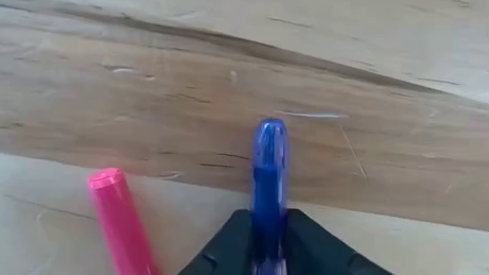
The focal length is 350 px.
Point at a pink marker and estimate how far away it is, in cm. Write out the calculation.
Position in the image: (126, 234)
Endpoints: (105, 239), (142, 226)
Size in the image = sqrt((142 - 105)^2 + (239 - 226)^2) = 39 px
Real size: about 1.1 cm
Depth = focal length * real size / size in the image = 350 * 1.1 / 39 = 9.9 cm
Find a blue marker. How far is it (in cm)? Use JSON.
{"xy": [268, 200], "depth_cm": 9.7}
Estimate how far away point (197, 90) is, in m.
0.092
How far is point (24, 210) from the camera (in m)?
0.093
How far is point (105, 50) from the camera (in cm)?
8.6
